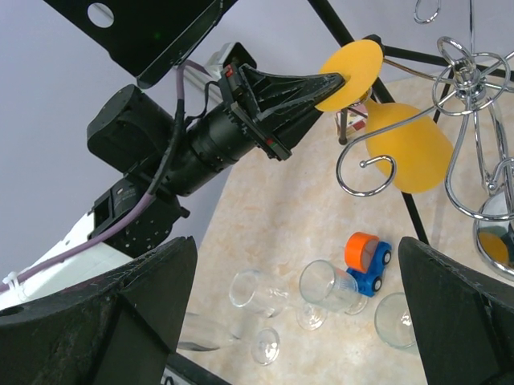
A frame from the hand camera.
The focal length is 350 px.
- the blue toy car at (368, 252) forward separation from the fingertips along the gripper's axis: 21.2 cm
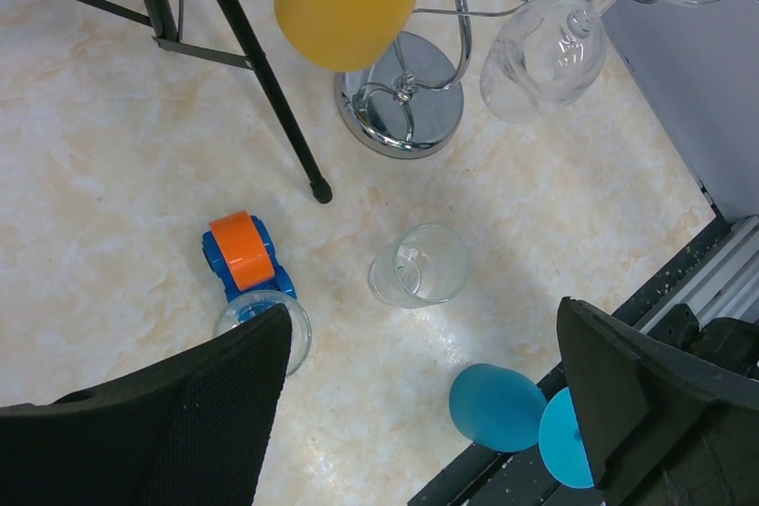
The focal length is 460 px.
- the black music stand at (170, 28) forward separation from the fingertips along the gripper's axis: 32.8 cm
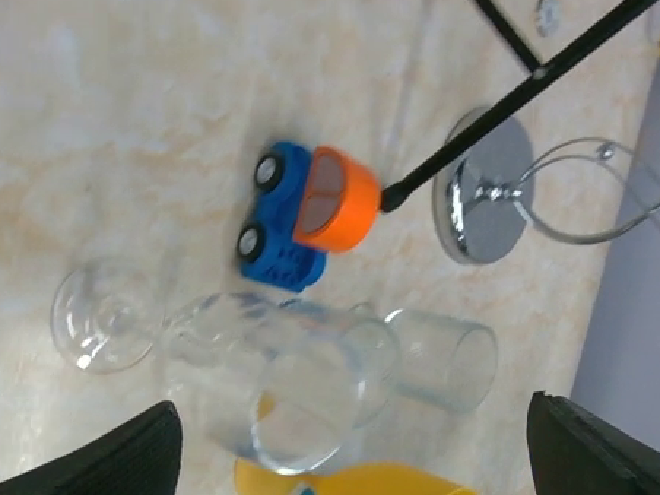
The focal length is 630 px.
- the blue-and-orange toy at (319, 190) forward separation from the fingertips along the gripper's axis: 24.2 cm
